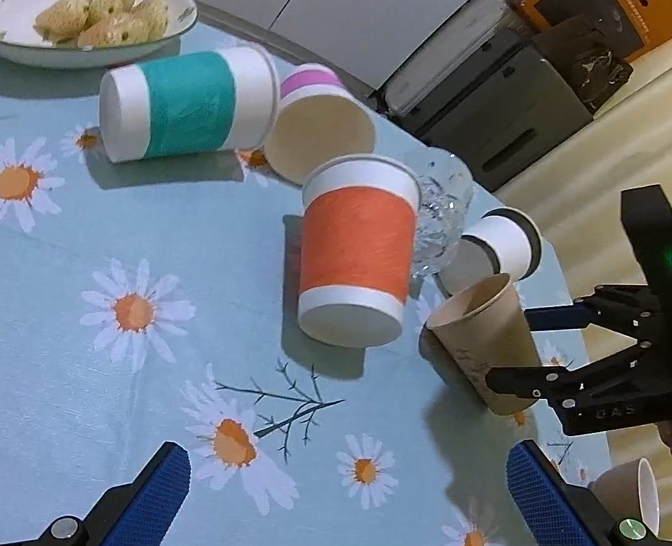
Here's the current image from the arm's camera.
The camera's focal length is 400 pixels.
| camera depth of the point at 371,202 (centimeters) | 20.7 |
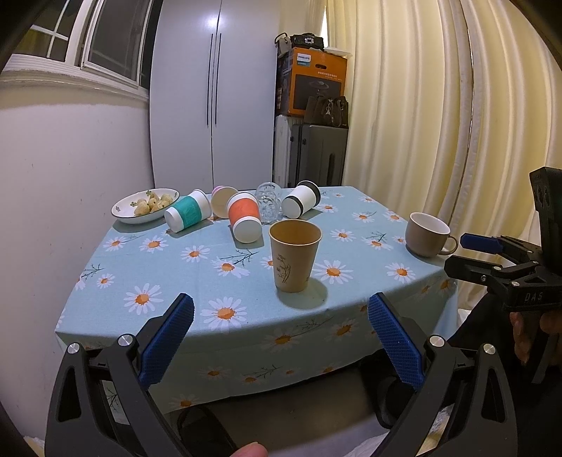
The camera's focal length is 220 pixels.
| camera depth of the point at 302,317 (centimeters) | 26.8 |
